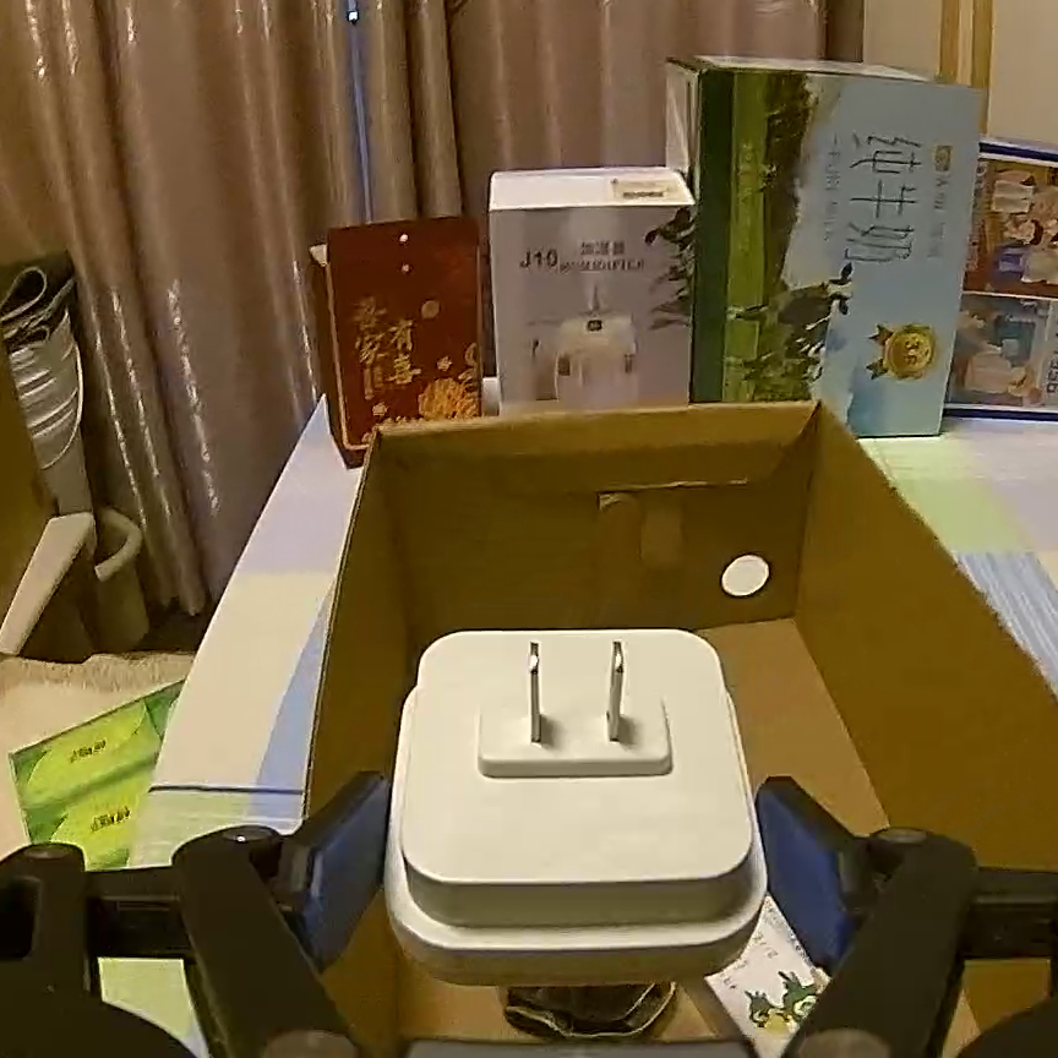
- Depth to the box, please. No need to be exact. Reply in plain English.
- The z-distance from the camera to the box is 34 cm.
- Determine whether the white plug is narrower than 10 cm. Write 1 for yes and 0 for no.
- 1
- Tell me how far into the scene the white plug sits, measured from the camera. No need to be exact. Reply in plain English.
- Seen from the camera, the white plug lies at a depth of 13 cm.
